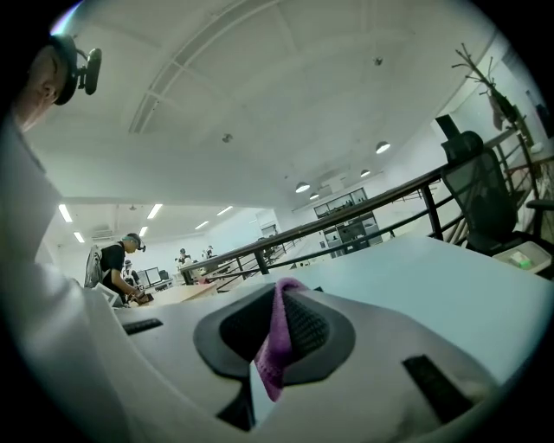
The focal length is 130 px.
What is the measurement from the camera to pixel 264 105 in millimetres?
2140

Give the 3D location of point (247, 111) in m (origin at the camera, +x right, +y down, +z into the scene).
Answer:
(-0.625, -2.132, 2.139)

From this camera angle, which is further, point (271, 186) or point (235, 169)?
point (271, 186)

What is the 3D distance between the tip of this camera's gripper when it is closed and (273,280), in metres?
0.760

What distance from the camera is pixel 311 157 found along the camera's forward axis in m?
4.117

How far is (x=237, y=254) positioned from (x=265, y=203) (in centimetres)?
332.8

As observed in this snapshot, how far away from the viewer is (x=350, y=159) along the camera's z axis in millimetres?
4690

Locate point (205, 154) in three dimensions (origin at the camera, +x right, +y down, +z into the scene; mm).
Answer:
(-1613, -1412, 2508)

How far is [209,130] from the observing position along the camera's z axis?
7.218 ft

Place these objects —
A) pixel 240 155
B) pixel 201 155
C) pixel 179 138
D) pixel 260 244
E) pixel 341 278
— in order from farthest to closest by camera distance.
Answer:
pixel 240 155, pixel 201 155, pixel 179 138, pixel 260 244, pixel 341 278

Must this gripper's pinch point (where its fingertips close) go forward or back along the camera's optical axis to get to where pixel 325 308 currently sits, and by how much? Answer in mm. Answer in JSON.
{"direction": "back", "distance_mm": 40}

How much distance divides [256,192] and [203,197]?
70.46 inches

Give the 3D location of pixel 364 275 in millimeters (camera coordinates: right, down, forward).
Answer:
(339, 226, 437)

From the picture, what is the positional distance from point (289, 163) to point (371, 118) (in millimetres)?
2950

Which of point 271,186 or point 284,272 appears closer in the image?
point 284,272

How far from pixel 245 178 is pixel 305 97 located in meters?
2.518

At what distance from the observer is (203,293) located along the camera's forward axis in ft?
3.462

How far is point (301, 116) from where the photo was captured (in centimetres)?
259.5

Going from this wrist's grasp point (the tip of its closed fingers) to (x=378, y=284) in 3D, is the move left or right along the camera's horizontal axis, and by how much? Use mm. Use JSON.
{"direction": "right", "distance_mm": 337}

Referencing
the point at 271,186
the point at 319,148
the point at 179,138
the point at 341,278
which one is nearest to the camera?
the point at 341,278

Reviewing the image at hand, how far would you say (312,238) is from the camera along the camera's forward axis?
6.849 m

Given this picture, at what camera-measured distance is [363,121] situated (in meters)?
2.894

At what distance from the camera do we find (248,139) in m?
2.828

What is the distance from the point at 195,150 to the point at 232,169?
1.041 metres

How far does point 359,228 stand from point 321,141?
4950 mm

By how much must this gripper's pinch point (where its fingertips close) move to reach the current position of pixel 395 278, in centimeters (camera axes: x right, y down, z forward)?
(39.1, 14.5, 21.7)

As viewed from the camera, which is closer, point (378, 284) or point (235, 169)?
point (378, 284)
